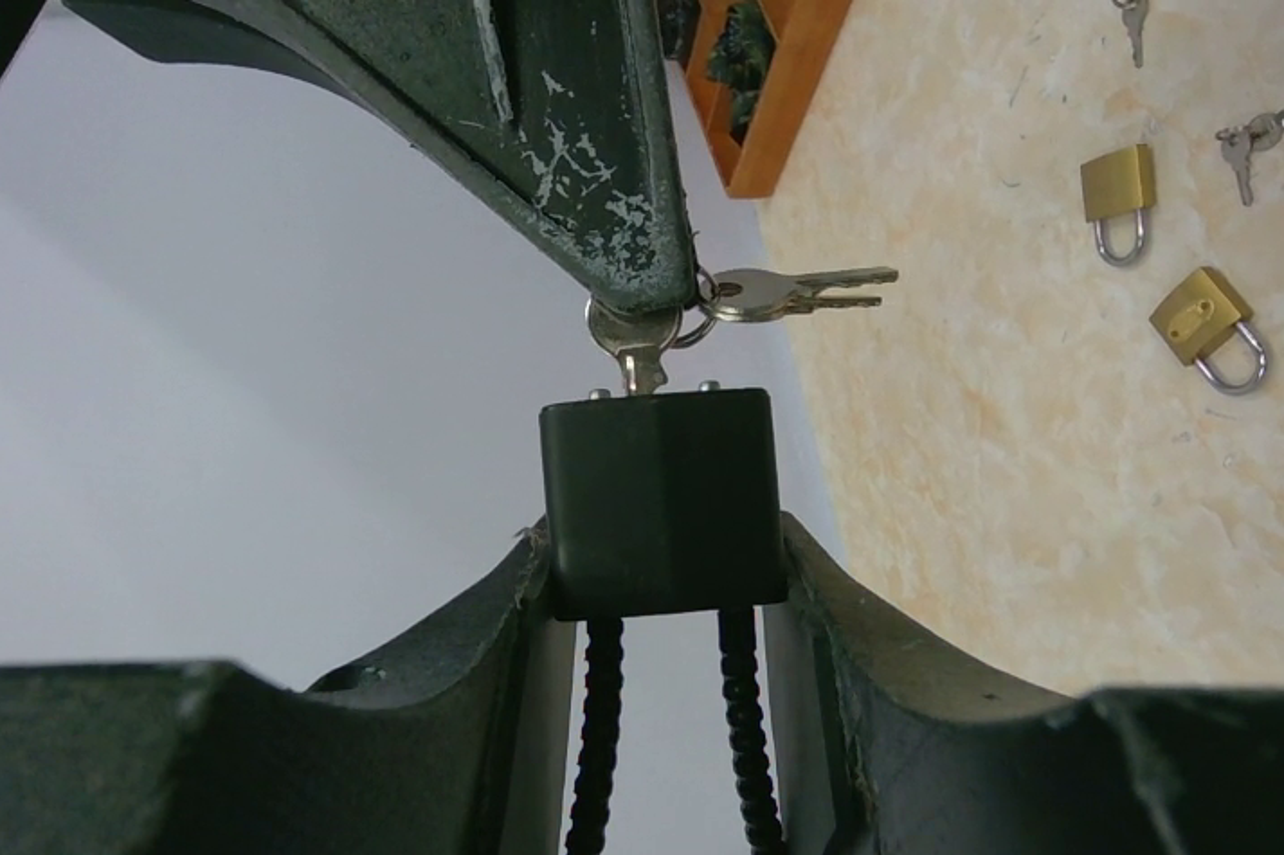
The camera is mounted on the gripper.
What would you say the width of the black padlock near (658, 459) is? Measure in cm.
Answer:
3.2 centimetres
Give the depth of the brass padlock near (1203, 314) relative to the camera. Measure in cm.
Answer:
35.8 centimetres
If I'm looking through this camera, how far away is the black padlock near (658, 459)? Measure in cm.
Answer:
10.7 centimetres
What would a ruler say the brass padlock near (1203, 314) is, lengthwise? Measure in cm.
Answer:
5.7 centimetres
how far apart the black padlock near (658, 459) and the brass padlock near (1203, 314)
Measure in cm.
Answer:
35.8 centimetres
